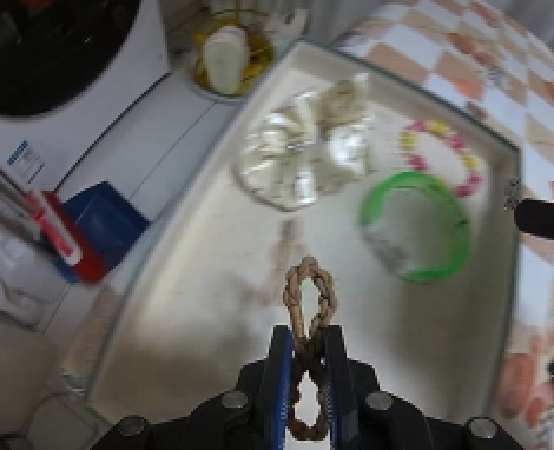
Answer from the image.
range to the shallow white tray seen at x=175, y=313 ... 18.3 centimetres
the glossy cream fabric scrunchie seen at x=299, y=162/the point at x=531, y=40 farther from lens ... the point at x=531, y=40
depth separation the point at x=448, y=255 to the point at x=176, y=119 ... 74.0 centimetres
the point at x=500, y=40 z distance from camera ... 37.5 centimetres
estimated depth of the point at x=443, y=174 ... 23.8 centimetres
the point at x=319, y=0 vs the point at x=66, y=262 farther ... the point at x=319, y=0
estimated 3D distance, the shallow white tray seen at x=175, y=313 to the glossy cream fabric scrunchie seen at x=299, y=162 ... 11.5 centimetres
